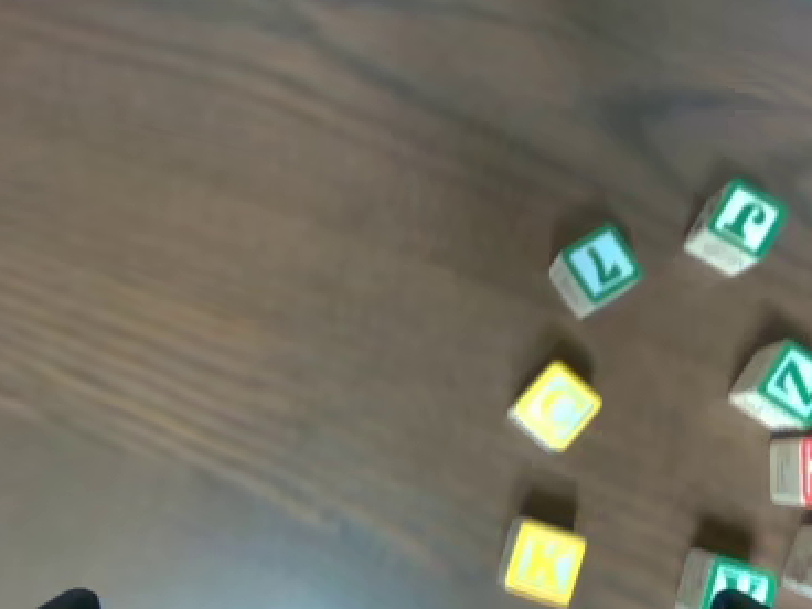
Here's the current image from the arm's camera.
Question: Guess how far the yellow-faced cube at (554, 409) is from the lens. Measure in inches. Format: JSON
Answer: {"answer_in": 12.9}

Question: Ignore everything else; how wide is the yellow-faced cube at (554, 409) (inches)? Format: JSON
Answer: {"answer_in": 1.4}

